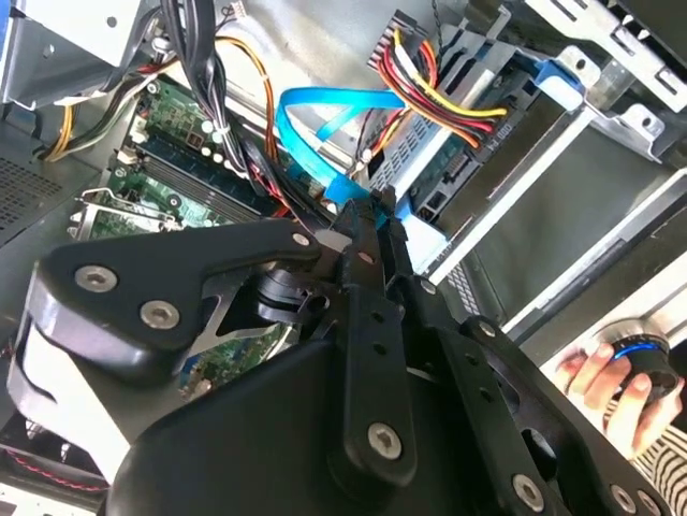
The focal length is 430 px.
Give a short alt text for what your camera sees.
Robot gripper reaching for cables inside a computer

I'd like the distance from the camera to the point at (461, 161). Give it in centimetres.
approximately 17.3 cm

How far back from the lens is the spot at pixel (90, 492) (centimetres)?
approximately 28.5 cm

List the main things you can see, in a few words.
Black gripper, cables, green circuit board, metal case, hand

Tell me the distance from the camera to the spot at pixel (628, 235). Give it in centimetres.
approximately 17.1 cm

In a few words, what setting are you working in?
Inside an open computer case

